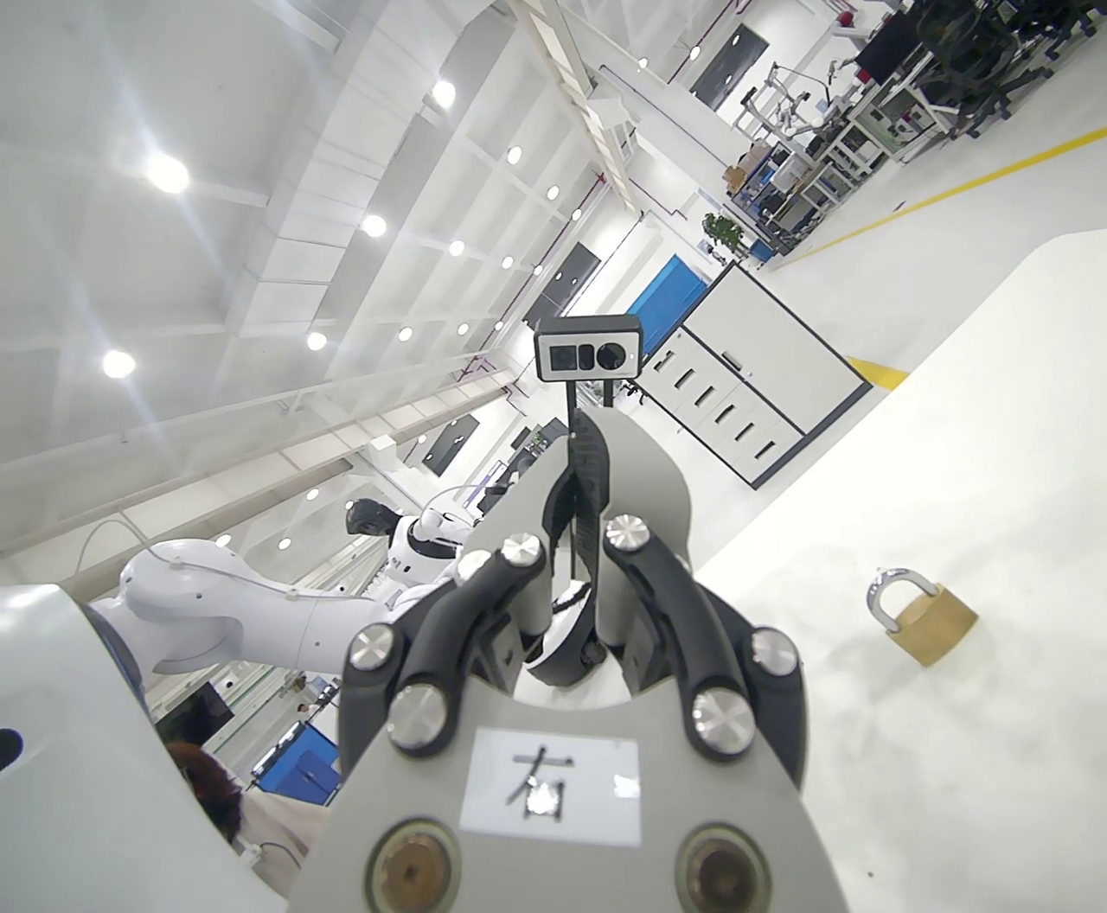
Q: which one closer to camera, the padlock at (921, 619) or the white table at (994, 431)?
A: The padlock.
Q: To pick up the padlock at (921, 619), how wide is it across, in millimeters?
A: About 43mm.
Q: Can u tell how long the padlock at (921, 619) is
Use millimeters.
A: About 61mm.
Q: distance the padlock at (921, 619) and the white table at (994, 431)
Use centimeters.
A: About 18.1cm.
